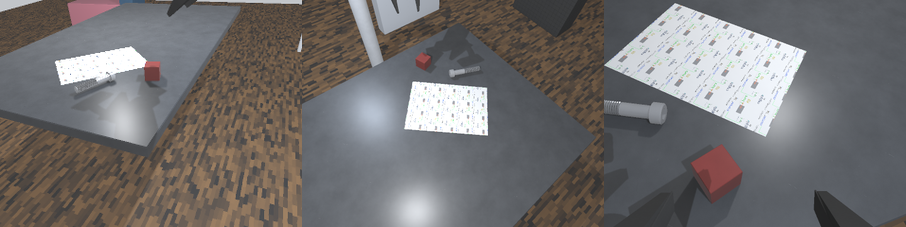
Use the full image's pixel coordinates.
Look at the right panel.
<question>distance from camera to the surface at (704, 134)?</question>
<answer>14.2 inches from the camera.</answer>
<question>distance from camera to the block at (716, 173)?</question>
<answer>11.3 inches from the camera.</answer>
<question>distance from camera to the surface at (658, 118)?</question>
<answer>13.4 inches from the camera.</answer>
